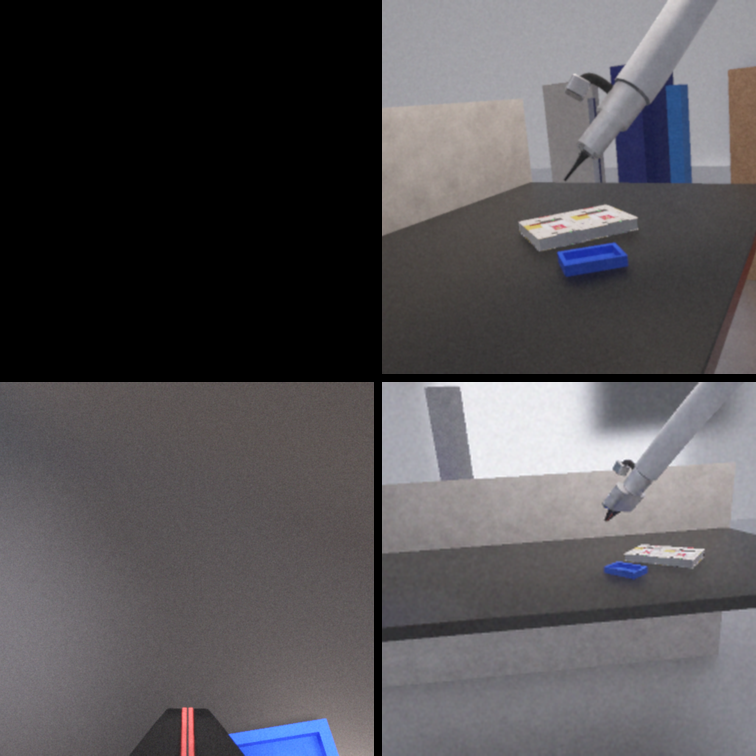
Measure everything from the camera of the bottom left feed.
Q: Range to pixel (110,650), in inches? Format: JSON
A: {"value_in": 10.7}
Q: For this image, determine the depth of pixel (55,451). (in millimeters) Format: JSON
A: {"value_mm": 447}
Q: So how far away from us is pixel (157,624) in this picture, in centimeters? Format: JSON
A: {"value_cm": 27.6}
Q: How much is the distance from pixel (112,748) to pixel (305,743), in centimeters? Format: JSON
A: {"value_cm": 12.5}
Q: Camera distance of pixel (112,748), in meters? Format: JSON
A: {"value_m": 0.230}
